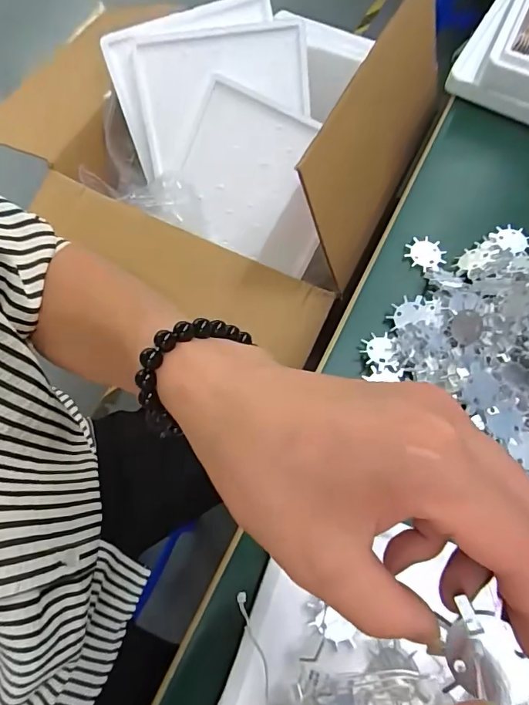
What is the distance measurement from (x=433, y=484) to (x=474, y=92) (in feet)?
1.818

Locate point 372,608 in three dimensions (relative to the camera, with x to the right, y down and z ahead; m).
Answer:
(0.037, 0.087, 0.150)

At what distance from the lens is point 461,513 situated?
130 mm

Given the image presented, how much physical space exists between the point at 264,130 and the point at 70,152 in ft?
1.127

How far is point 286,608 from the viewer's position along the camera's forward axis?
0.304 m

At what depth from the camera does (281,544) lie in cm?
14.7

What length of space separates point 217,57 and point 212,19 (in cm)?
4.6

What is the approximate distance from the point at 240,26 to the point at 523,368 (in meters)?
0.609

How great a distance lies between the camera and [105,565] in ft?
1.460

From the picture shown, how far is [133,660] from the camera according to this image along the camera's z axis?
1.436 ft

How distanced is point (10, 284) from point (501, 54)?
1.806 feet

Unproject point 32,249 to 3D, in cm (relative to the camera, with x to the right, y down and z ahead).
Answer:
(-14.9, -6.6, 28.5)

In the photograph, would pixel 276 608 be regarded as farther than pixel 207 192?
No

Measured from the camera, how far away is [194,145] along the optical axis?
27.79 inches

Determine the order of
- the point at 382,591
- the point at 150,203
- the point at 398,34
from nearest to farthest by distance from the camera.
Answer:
the point at 382,591 < the point at 398,34 < the point at 150,203

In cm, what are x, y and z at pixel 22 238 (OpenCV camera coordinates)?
(-15.4, -7.2, 28.2)

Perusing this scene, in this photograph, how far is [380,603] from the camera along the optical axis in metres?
0.150

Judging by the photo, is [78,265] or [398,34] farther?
[398,34]

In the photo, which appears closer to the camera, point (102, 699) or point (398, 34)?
point (102, 699)

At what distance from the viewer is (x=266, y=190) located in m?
0.675

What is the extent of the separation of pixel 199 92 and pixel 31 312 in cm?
55.6

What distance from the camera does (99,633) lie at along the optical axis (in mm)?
447

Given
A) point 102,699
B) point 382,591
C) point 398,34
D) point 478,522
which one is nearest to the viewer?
point 478,522
